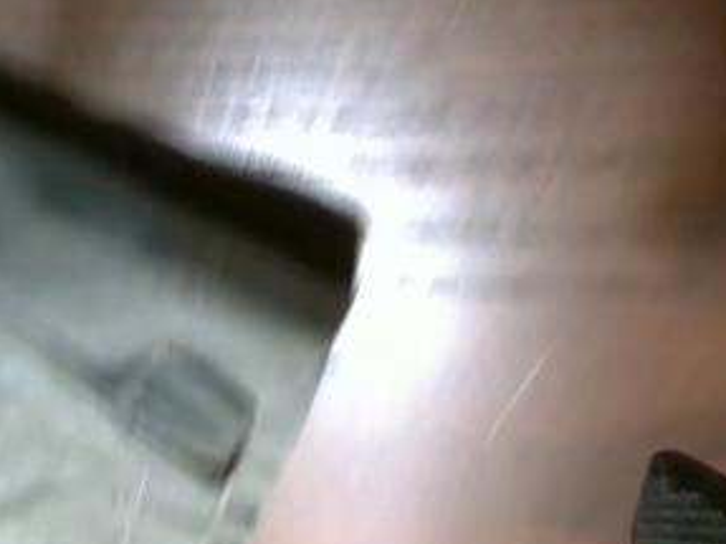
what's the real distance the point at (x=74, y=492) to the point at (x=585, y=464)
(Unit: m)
0.094
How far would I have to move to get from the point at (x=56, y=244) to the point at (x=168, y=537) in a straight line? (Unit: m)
0.071
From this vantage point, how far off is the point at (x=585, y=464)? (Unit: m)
0.143
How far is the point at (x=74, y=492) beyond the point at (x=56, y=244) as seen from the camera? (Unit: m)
0.036
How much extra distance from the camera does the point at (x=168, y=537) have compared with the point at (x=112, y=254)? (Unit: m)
0.041
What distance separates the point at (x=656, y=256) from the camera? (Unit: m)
0.118
